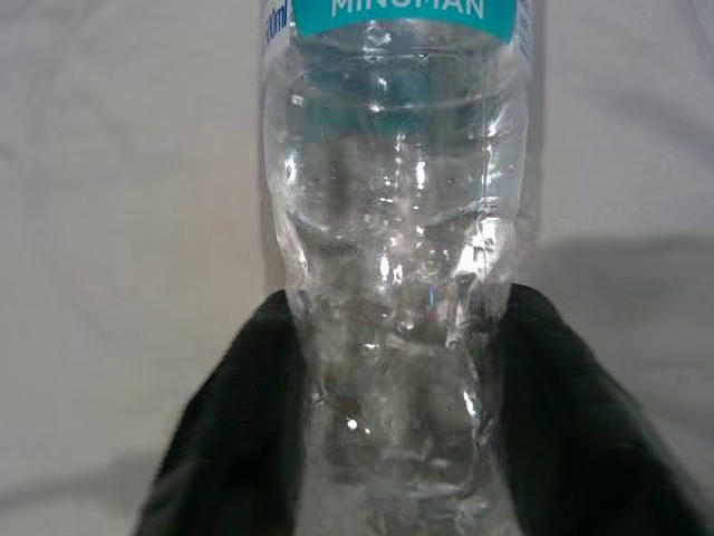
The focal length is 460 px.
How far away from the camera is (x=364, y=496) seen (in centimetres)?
8.4

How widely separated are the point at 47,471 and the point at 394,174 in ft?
0.389

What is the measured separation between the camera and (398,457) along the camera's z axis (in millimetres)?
82

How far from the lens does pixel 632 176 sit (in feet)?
0.364

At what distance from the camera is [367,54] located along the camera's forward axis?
0.082 m

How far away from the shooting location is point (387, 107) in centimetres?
8.2

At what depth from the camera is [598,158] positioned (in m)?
0.111

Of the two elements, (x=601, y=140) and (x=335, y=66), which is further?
(x=601, y=140)

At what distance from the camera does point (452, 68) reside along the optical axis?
83 mm

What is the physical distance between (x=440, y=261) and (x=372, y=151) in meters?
0.024

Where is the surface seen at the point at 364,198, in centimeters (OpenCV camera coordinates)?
(0.1, -1.3, 8.3)

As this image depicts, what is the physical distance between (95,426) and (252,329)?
0.226 feet

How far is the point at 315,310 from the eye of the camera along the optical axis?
0.083 meters

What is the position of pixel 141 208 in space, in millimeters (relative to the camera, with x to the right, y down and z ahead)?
(-58, -16, 119)

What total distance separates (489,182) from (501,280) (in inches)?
0.76

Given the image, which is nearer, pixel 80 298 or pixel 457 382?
pixel 457 382

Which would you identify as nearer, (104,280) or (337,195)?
(337,195)

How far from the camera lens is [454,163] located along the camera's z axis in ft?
0.275

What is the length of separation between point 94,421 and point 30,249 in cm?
5.0

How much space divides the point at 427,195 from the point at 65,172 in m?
0.103

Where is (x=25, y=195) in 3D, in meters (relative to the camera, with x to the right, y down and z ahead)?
(-0.094, -0.020, 0.125)

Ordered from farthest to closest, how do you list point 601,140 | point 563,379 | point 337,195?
point 601,140, point 337,195, point 563,379

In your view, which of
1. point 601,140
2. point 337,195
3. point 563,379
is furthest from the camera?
point 601,140
